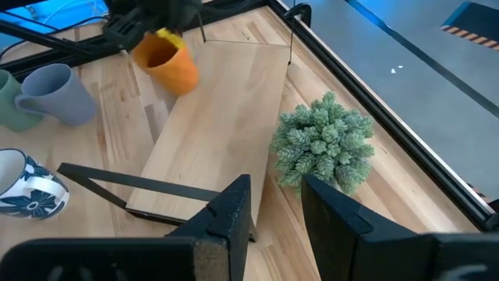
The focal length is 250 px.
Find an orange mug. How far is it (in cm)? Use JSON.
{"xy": [177, 82], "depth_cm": 45.7}
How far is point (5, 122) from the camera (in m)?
0.49
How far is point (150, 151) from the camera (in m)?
0.48
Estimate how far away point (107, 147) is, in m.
0.49
